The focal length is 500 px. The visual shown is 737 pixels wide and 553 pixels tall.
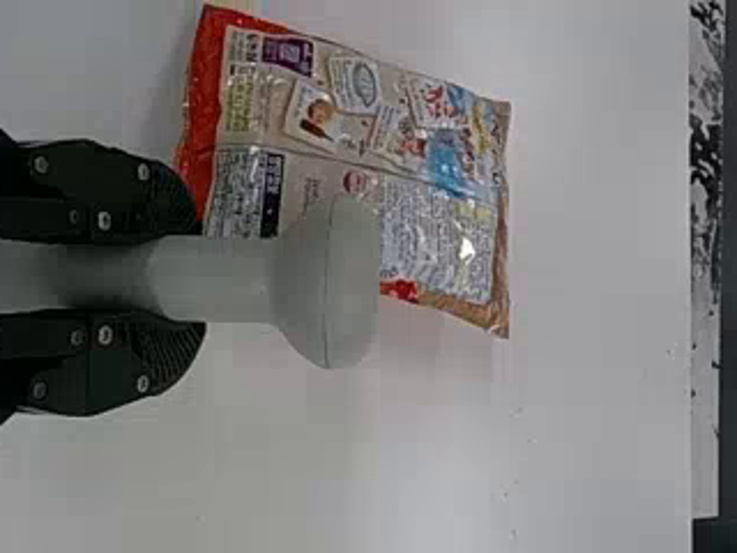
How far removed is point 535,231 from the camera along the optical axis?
0.404 meters

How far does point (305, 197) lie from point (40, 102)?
5.84 inches

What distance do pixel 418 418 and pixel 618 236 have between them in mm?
253

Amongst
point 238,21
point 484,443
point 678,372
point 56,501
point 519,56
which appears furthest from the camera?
point 678,372

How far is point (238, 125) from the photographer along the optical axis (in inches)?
10.17

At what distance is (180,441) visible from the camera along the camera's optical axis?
276mm

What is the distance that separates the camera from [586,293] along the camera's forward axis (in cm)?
42.4

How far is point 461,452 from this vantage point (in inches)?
14.05

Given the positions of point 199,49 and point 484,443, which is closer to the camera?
point 199,49

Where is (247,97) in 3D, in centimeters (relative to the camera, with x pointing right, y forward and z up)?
(-6.4, 26.4, 9.5)

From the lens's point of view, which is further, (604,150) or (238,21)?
(604,150)

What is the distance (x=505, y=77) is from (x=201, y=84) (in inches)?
9.75

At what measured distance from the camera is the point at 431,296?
29.4cm

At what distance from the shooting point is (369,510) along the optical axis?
322 millimetres

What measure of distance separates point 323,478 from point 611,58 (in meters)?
0.440

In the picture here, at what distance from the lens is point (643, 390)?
1.467 feet

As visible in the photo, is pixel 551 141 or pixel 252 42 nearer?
pixel 252 42

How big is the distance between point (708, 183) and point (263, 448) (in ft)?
6.694

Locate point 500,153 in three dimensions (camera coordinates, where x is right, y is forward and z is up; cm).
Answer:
(9.0, 34.2, 8.4)

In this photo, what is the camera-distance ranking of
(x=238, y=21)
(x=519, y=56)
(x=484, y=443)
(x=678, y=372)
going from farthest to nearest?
(x=678, y=372), (x=519, y=56), (x=484, y=443), (x=238, y=21)

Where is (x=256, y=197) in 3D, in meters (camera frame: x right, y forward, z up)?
(-0.056, 0.251, 0.040)

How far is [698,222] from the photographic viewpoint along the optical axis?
1.770 m

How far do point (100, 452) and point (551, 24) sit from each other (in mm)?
464
